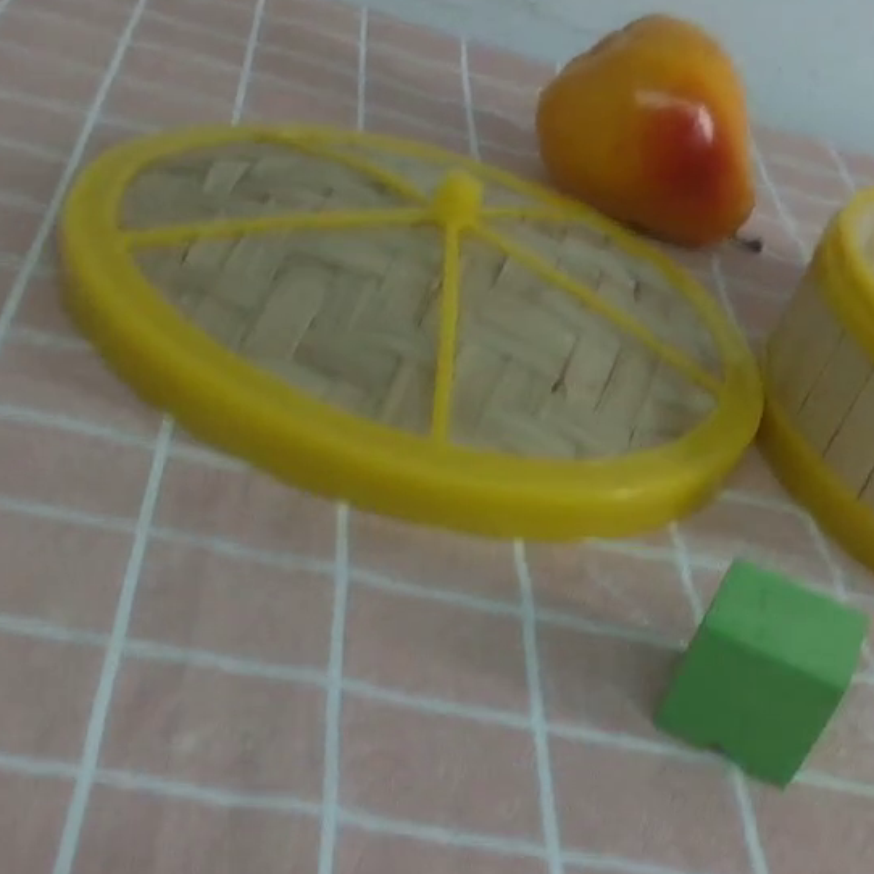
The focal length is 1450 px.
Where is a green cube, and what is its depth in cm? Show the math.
Location: (760, 670)
Edges: (720, 754), (809, 589)
Apparent size = √((809 - 720)² + (754 - 589)²) = 187 px
Real size ≈ 4.4 cm
Distance = focal length × real size / apparent size = 1450 × 4.4 / 187 = 34.1 cm
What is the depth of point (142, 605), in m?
0.327
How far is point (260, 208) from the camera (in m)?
0.434
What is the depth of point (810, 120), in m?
0.761
